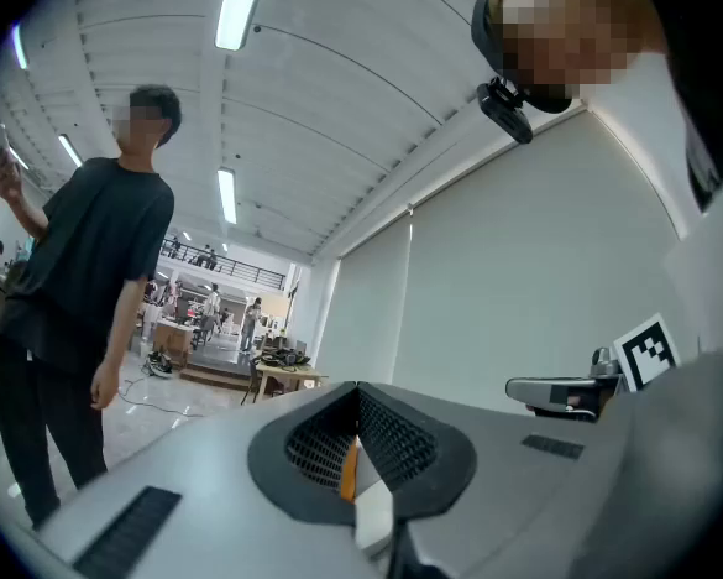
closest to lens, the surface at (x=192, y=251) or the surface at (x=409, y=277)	surface at (x=409, y=277)
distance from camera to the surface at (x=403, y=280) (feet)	5.4
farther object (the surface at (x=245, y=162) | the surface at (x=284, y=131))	surface at (x=245, y=162)
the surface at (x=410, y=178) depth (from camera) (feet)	5.3
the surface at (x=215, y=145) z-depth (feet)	4.4
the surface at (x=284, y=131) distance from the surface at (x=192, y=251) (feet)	15.4
